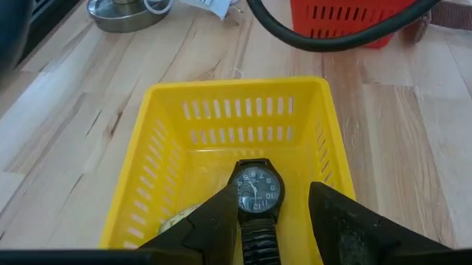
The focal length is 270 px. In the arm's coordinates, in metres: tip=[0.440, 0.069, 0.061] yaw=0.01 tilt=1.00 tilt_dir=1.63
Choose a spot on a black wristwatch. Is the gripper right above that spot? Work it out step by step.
Black wristwatch: at (258, 216)
Spot straight below the gripper: (277, 235)
Error right in the picture ≈ -0.011 m
Error up in the picture ≈ 0.014 m
Picture right, in the arm's axes = (cos(yaw), sin(yaw)) = (cos(0.01), sin(0.01)) = (1.000, 0.010)
Picture up, in the arm's axes = (-sin(yaw), cos(yaw)) = (-0.010, 1.000)
Move = error right × picture right + error up × picture up = -0.011 × (1.000, 0.010) + 0.014 × (-0.010, 1.000) = (-0.011, 0.014) m
Goal = tip + move = (0.440, 0.069) + (-0.011, 0.014) = (0.429, 0.083) m
Distance to move = √((-0.011)² + 0.014²) = 0.018 m
Lined up (within 0.02 m)? 0.018 < 0.02, so yes
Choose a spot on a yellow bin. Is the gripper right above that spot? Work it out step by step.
Yellow bin: at (234, 98)
Spot straight below the gripper: (277, 235)
Error right in the picture ≈ -0.022 m
Error up in the picture ≈ 0.081 m
Picture right, in the arm's axes = (cos(yaw), sin(yaw)) = (cos(0.01), sin(0.01)) = (1.000, 0.010)
Picture up, in the arm's axes = (-sin(yaw), cos(yaw)) = (-0.010, 1.000)
Move = error right × picture right + error up × picture up = -0.022 × (1.000, 0.010) + 0.081 × (-0.010, 1.000) = (-0.023, 0.081) m
Goal = tip + move = (0.440, 0.069) + (-0.023, 0.081) = (0.417, 0.150) m
Distance to move = √((-0.023)² + 0.081²) = 0.084 m
Lined up (within 0.02 m)? 0.084 ≥ 0.02, so no
